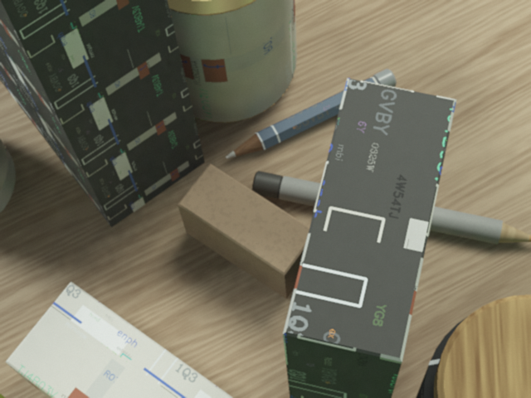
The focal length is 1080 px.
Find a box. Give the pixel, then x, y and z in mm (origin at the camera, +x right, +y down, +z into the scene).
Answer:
[366, 243], at (31, 14, 334)

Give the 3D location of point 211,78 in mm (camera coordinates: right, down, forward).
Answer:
(-25, -56, 507)

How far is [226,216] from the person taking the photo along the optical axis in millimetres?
494

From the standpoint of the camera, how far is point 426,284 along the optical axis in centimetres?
51.6

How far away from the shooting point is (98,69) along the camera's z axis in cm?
41.5

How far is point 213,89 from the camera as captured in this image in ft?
1.70

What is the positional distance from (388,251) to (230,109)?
0.22 m

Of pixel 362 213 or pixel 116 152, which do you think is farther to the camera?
pixel 116 152

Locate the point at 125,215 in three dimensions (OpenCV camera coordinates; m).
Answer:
(-0.069, 0.008, 0.534)

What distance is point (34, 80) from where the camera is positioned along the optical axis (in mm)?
411

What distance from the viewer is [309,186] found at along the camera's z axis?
0.53m

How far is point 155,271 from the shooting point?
52.5cm

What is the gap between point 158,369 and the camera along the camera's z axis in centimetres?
47.1

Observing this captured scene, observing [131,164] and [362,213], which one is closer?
[362,213]

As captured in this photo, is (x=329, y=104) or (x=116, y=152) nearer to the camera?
(x=116, y=152)

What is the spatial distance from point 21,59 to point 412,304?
179 mm

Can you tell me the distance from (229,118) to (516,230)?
15.1 cm

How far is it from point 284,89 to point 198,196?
8.5 centimetres
